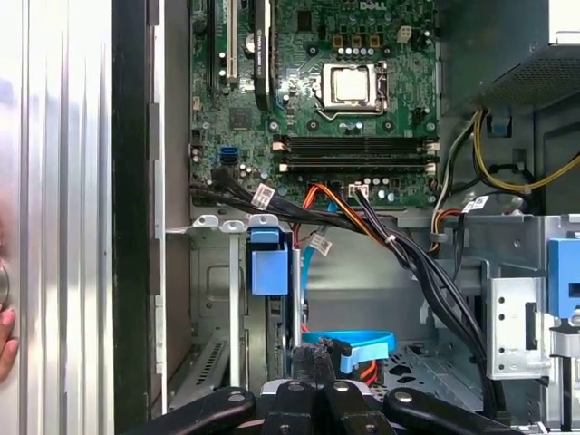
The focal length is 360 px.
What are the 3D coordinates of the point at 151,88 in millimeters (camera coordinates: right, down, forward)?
(-77, -75, 199)

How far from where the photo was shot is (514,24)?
9.85 inches

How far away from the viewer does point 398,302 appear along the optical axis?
374mm

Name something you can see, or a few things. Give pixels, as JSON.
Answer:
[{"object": "blue data cable", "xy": [349, 343]}]

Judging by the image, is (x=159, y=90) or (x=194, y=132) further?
(x=194, y=132)

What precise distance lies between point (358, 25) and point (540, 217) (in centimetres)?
25.2

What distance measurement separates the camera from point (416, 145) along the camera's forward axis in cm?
35.1

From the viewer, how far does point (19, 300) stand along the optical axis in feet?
1.194

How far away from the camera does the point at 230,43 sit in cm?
33.7

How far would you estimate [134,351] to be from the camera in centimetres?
19.3

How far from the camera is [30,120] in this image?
36.5 cm

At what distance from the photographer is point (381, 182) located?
1.160ft

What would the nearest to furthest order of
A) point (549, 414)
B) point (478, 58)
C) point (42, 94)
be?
point (549, 414) < point (478, 58) < point (42, 94)

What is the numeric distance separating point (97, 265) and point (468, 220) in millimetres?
355

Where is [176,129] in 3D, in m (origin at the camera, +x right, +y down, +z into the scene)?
(-0.097, -0.079, 0.304)

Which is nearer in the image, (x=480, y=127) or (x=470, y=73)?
(x=470, y=73)

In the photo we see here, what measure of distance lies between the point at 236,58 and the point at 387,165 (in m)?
0.174

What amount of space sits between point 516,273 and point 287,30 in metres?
0.296
